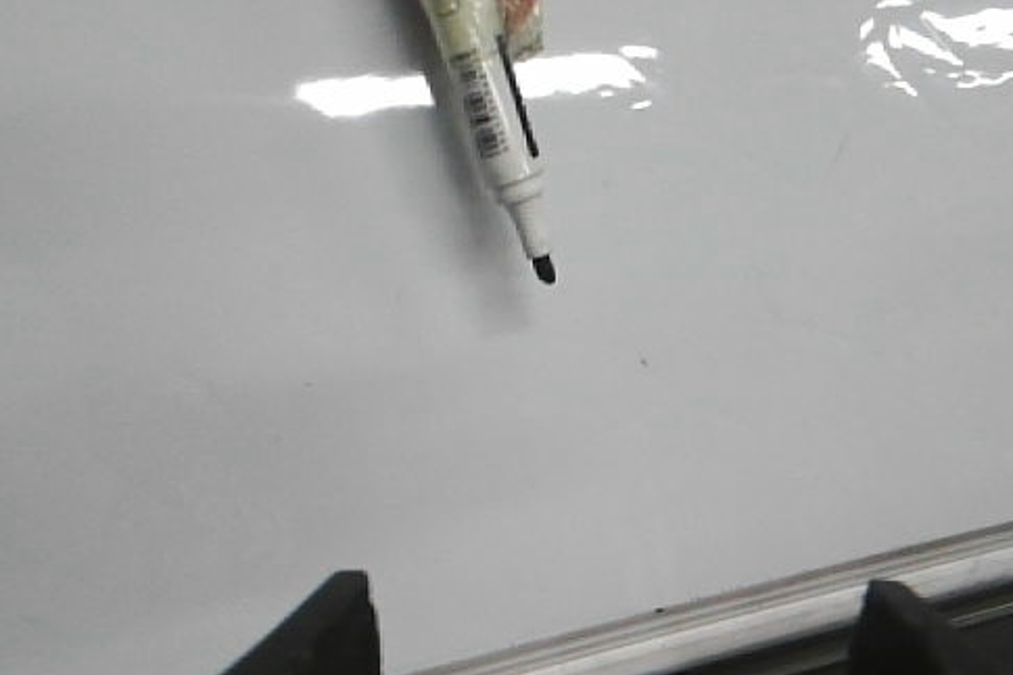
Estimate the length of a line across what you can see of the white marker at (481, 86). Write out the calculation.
True size ≈ 1.3 cm
Edges: (458, 94), (514, 76)
Size in pixels = sqrt((514 - 458)^2 + (94 - 76)^2) = 59 px
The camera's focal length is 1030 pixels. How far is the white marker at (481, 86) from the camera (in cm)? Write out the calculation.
Depth = focal length * true size / size in pixels = 1030 * 1.3 / 59 = 22.7 cm
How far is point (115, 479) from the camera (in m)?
0.25
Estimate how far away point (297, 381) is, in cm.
25.7
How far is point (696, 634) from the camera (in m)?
0.31
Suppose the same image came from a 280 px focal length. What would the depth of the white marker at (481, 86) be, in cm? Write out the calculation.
Depth = focal length * true size / size in pixels = 280 * 1.3 / 59 = 6.2 cm
